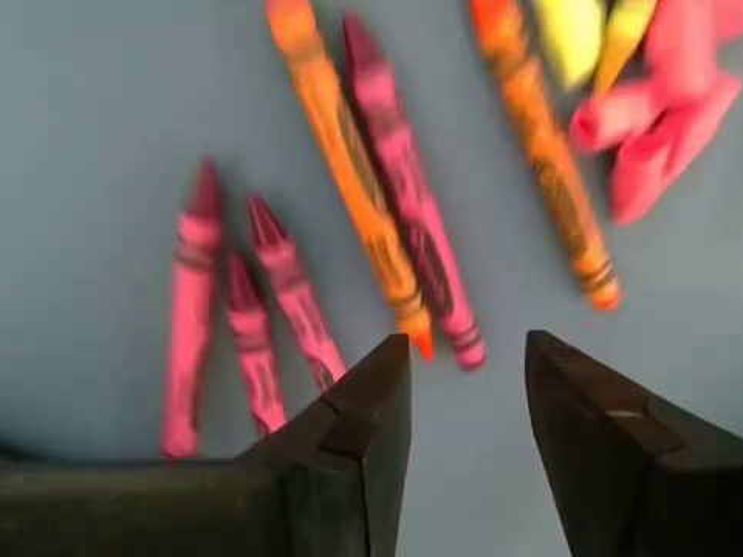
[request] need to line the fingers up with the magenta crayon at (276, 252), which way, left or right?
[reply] left
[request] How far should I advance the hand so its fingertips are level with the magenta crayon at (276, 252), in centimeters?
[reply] 1.1
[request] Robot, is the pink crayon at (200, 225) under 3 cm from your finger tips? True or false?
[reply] false
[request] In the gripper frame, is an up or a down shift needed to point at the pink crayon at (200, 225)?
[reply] up
